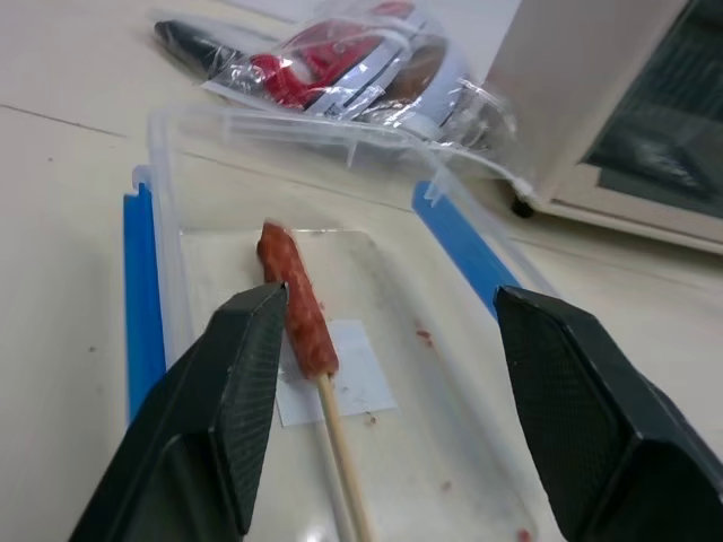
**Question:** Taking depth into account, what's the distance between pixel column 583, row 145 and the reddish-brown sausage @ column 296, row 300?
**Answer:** about 226 millimetres

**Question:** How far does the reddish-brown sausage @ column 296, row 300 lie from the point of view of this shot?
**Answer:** about 186 millimetres

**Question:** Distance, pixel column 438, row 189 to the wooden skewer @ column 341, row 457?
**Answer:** about 166 millimetres

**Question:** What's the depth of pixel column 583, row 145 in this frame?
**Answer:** about 292 millimetres

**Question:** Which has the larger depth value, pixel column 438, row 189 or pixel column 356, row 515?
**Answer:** pixel column 438, row 189

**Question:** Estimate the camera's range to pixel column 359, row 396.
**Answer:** about 180 millimetres

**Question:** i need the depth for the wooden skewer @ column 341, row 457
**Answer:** about 154 millimetres

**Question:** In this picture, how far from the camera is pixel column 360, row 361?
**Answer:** about 193 millimetres

